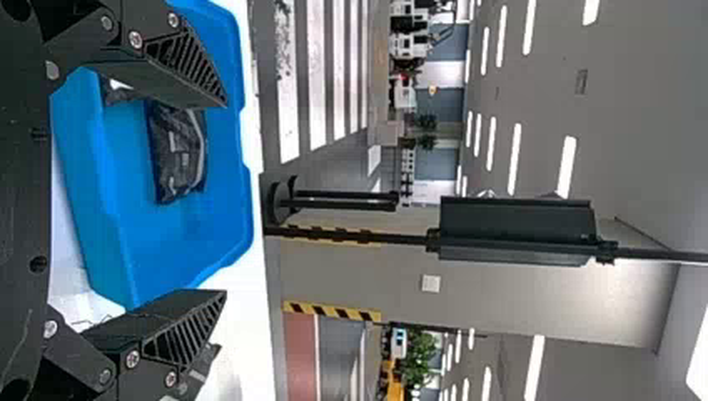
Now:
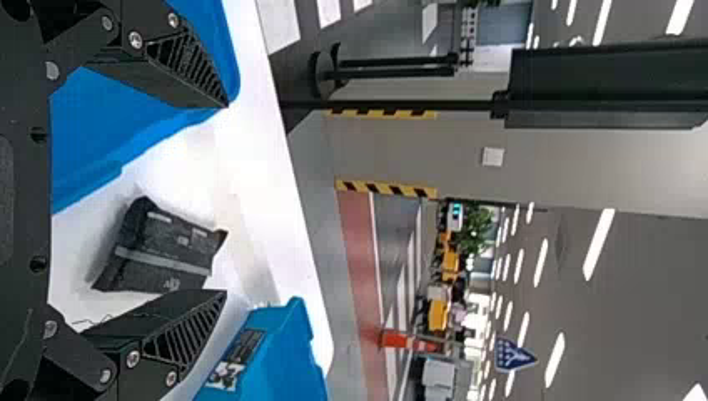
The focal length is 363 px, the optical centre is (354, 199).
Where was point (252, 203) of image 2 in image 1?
[235, 324]
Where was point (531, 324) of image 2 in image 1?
out of view
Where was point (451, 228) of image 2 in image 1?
[395, 354]
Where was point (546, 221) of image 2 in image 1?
[487, 348]
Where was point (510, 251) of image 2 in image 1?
[455, 380]
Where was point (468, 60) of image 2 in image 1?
[408, 192]
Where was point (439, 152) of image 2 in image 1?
[383, 278]
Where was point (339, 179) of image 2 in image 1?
[287, 300]
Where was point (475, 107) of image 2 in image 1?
[412, 241]
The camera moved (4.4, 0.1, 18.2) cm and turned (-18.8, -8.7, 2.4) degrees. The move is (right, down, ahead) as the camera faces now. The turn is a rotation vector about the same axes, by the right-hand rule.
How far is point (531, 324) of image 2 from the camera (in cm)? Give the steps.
In image 1: out of view, so can't triangulate
Depth by eye: about 706.2 cm
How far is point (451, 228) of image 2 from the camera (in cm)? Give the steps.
In image 1: (395, 354)
Lens distortion: small
With the camera's turn undone = (395, 354) rotated by (18.8, 8.7, -2.4) degrees = (451, 226)
Parallax in y = 226 - 228 = -2 px, too small to triangulate
Depth by eye: about 989.1 cm
